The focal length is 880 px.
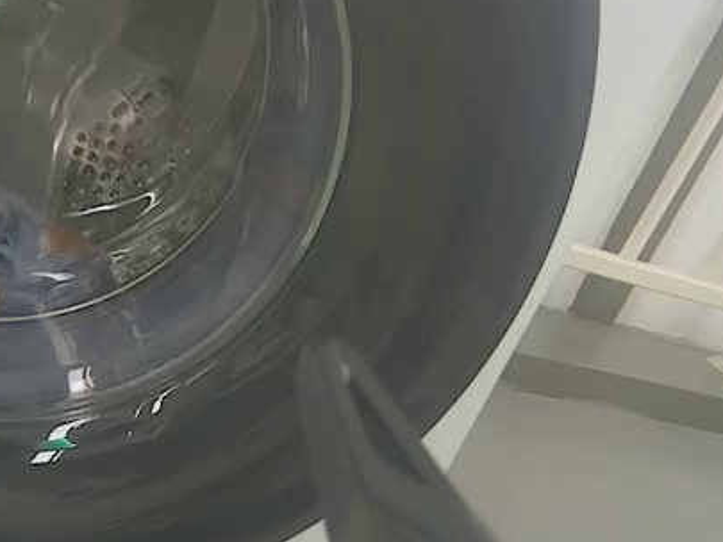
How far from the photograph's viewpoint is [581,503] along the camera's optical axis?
4.041 ft

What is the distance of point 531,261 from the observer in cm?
40.2

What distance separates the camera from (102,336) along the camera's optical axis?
1.414 ft

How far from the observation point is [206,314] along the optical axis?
1.397ft

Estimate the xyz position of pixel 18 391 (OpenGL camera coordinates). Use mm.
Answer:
(-166, -61, -406)

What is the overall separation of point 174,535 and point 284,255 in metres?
0.141

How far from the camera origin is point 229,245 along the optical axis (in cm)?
42.1

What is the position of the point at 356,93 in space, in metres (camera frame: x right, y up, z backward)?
(-0.002, 0.073, -0.364)

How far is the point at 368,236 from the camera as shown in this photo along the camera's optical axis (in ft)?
1.292

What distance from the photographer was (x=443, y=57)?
1.173 ft

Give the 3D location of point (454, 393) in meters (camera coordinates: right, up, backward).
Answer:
(0.040, -0.057, -0.426)

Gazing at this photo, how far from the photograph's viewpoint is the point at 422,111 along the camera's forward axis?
1.212ft

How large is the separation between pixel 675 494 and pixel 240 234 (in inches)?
43.44

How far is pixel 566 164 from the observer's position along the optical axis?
0.381 metres
